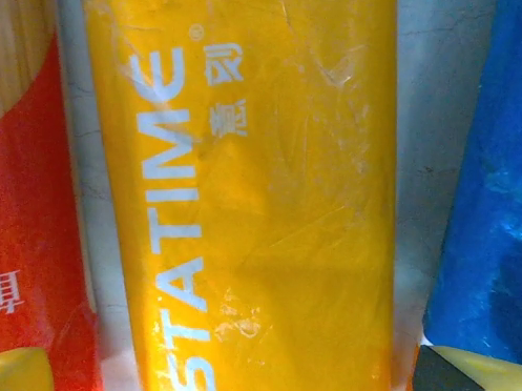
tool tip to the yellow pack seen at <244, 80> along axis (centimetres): 3.2
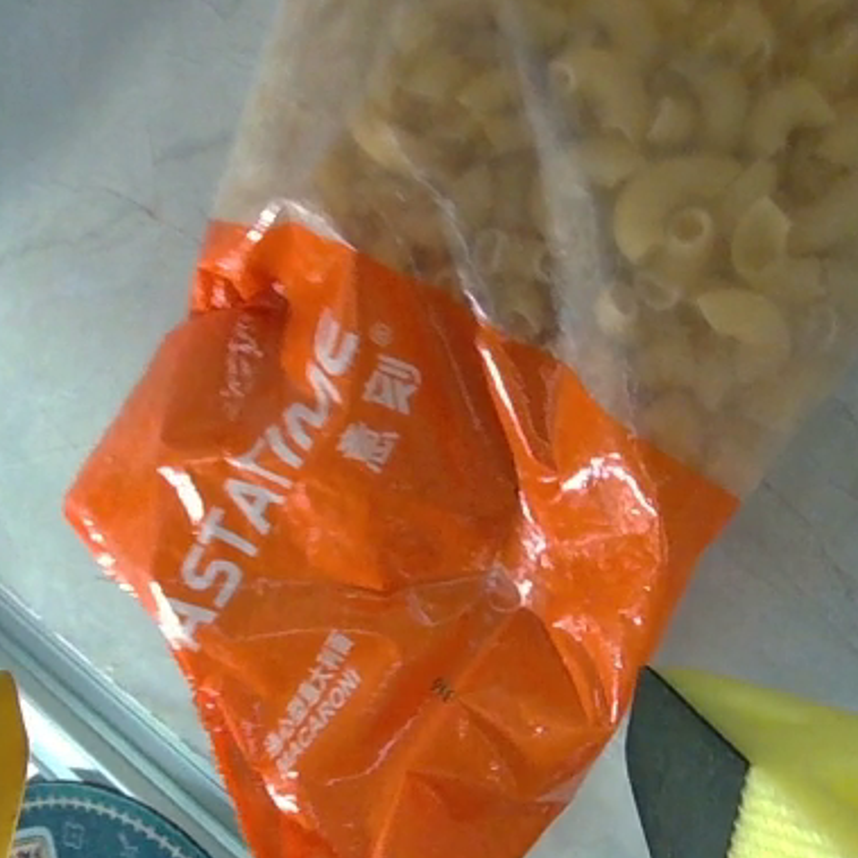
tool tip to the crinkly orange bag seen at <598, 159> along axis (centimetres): 11.0
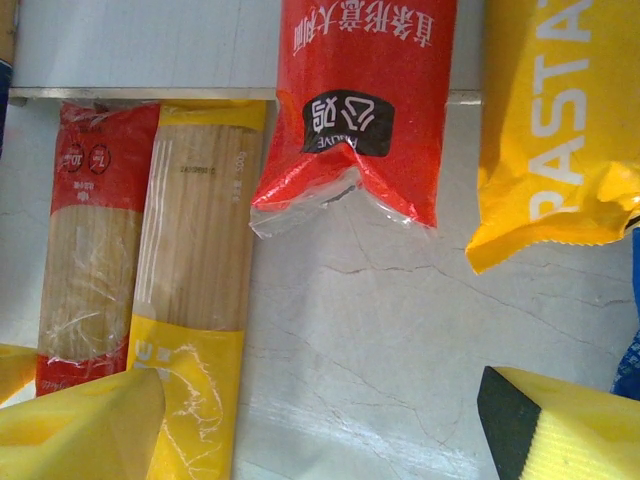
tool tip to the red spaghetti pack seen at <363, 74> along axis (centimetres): 8.2
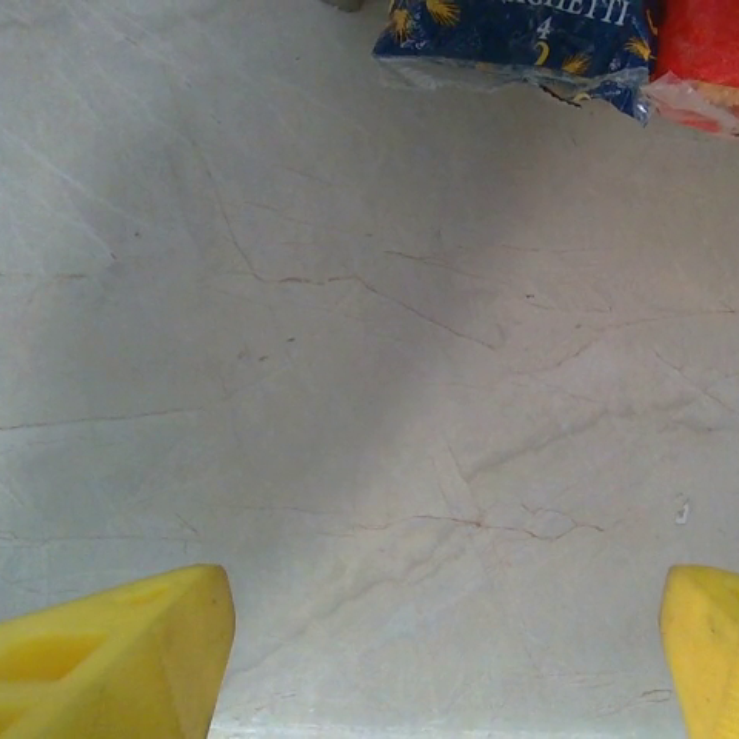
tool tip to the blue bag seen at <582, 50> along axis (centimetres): 11.3
